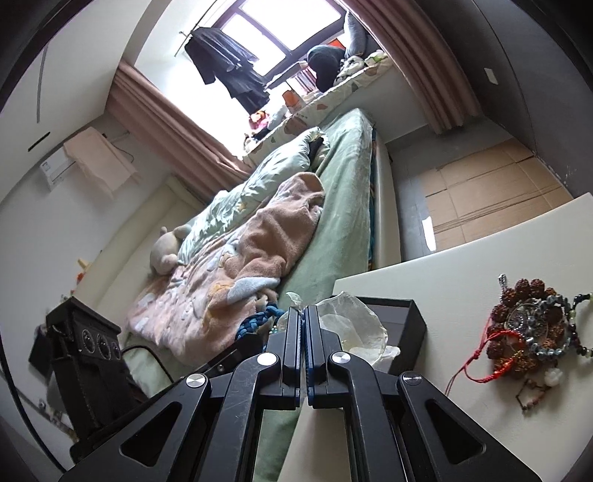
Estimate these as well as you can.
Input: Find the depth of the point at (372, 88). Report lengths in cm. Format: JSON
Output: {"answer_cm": 124.5}
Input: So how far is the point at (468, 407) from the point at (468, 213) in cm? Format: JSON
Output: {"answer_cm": 87.6}
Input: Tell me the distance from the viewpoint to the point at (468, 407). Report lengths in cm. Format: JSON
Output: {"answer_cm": 11.5}
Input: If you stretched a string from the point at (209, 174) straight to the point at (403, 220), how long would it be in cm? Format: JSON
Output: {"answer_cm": 178.9}
